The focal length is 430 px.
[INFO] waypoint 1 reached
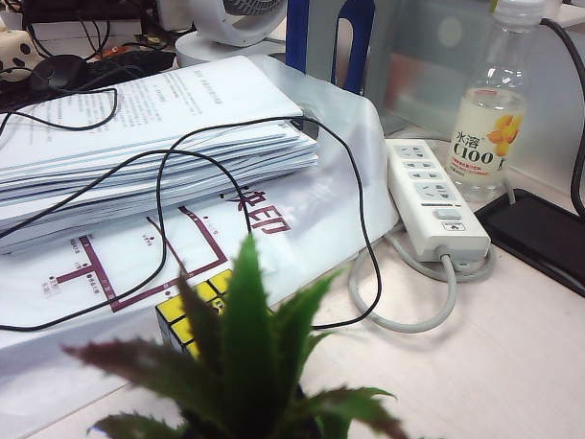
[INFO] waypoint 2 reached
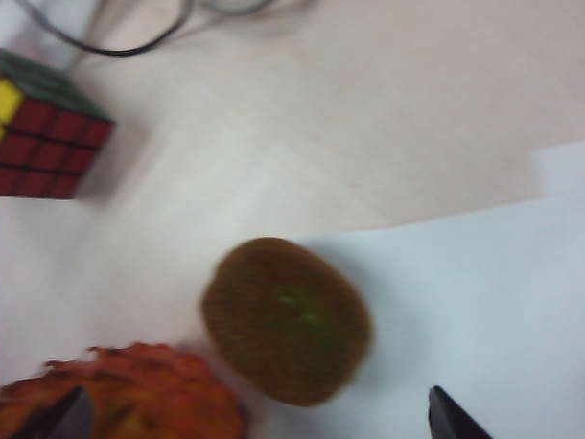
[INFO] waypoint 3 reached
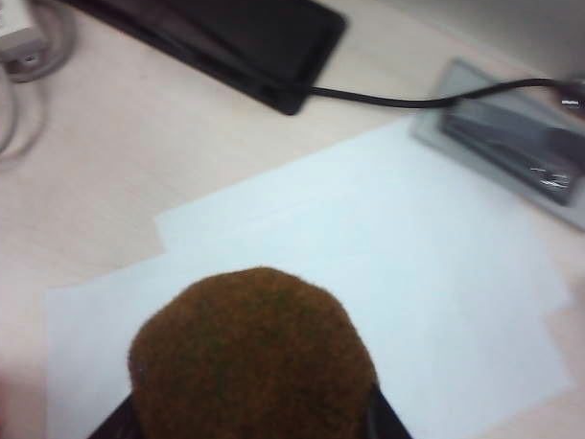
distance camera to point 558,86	0.397 metres
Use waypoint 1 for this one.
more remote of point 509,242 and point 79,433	point 509,242
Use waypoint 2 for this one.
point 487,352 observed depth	0.175 metres
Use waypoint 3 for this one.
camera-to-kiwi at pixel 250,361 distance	0.084 metres
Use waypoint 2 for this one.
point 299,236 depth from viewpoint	0.209 metres
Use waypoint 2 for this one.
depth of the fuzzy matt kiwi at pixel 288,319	0.161 metres
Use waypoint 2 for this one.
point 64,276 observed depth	0.267 metres
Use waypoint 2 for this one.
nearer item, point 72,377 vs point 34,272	point 72,377
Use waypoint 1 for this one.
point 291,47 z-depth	0.541 metres
